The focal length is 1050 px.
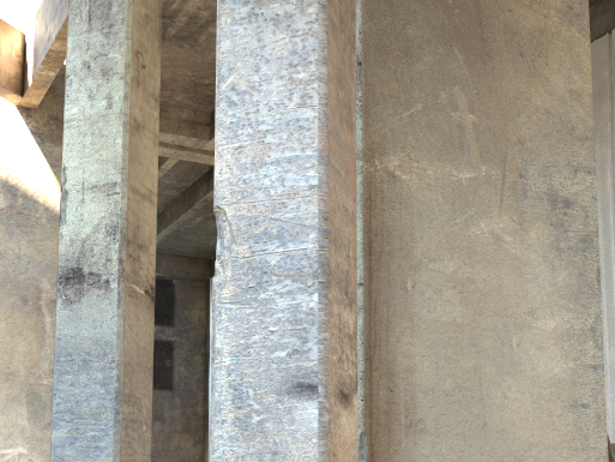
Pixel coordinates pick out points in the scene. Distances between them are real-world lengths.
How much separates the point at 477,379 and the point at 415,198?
0.70m

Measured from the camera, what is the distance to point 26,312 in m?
10.0

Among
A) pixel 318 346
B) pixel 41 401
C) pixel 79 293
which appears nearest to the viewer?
pixel 318 346

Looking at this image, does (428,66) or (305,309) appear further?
(428,66)

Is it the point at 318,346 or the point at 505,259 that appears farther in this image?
the point at 505,259

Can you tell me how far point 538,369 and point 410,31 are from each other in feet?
4.43

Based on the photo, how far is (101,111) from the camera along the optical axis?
15.5 ft

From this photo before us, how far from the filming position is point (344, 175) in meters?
3.01

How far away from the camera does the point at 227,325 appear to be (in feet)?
9.17

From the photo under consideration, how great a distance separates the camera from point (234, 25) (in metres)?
3.05

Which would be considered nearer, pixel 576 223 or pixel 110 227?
pixel 576 223

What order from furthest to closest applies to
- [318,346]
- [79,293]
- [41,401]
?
[41,401]
[79,293]
[318,346]

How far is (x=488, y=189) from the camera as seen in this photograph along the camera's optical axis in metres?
4.07

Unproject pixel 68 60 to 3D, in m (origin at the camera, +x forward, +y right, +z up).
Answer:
(4.85, -1.07, 0.75)

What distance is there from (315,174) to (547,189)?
165 centimetres

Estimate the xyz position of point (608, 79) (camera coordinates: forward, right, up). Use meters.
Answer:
(15.40, 4.25, 2.10)

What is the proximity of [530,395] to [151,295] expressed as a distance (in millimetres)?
1752

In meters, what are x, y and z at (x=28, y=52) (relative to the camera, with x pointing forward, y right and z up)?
(10.38, -2.67, 1.68)

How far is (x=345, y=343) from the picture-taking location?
2.87m

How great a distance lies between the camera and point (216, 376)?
2.76m

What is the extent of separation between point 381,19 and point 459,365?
1306 mm

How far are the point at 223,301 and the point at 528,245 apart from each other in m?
1.67

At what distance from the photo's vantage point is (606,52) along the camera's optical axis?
15537 millimetres
